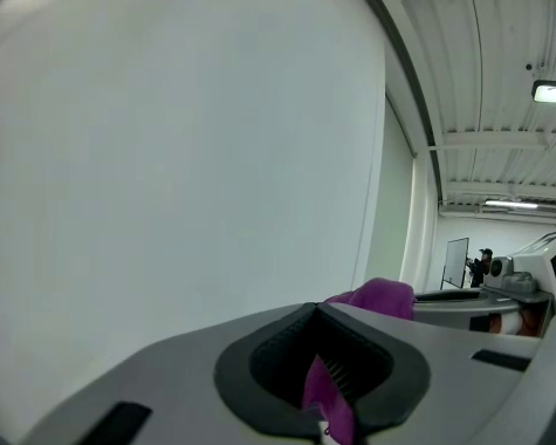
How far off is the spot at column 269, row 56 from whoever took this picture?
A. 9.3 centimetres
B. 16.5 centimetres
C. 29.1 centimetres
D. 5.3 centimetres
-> C. 29.1 centimetres
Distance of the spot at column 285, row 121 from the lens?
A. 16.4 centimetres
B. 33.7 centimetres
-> B. 33.7 centimetres
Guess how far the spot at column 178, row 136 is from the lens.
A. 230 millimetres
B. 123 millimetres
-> A. 230 millimetres
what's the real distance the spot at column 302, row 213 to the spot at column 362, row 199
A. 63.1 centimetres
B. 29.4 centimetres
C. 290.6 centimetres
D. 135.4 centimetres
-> B. 29.4 centimetres
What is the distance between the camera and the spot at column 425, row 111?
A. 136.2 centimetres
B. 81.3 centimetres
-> A. 136.2 centimetres
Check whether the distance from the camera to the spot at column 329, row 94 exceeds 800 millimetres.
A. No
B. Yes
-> A. No
